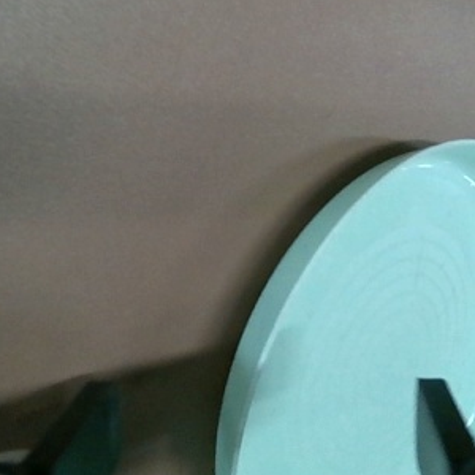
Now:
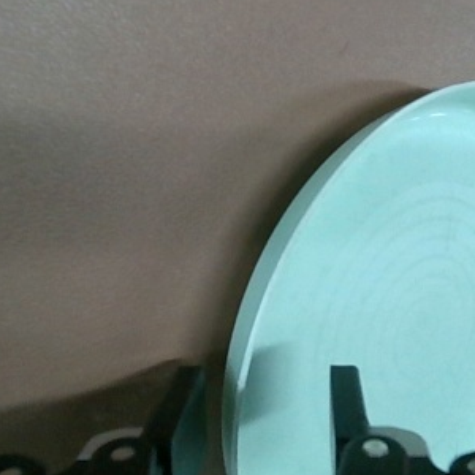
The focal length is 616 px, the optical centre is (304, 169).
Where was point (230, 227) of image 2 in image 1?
[225, 286]
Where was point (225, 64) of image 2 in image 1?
[224, 136]
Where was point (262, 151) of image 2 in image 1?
[255, 213]
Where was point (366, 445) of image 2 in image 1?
on the gripper
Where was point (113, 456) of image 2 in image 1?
on the gripper
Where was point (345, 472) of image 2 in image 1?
on the gripper
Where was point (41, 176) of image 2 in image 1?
[55, 258]
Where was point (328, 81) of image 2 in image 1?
[316, 143]
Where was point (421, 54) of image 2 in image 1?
[400, 109]
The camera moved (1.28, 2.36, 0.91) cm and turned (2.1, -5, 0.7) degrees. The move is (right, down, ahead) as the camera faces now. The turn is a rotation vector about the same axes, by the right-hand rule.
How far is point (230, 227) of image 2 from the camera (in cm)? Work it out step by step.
Same point in image 1: (225, 286)
Lens distortion: small
With the camera's turn undone = (225, 286) rotated by (-2.1, 5, -0.7) degrees = (280, 309)
Shift in y = 309 - 227 = 82 px
Pixels from centre = 309 - 169 = 140 px
Depth = (focal length × move down - pixels from centre × move ahead) / shift = (616 × 2.36 - 140 × 0.91) / 82 = (1453.76 - 127.4) / 82 = 1326.36 / 82 = 16.2 cm
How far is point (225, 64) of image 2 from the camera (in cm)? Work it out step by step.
Same point in image 1: (224, 136)
Lens distortion: small
With the camera's turn undone = (224, 136) rotated by (-2.1, 5, -0.7) degrees = (278, 159)
Shift in y = 159 - 64 = 95 px
Pixels from centre = 159 - 169 = -10 px
Depth = (focal length × move down - pixels from centre × move ahead) / shift = (616 × 2.36 - (-10) × 0.91) / 95 = (1453.76 - (-9.1)) / 95 = 1462.86 / 95 = 15.4 cm
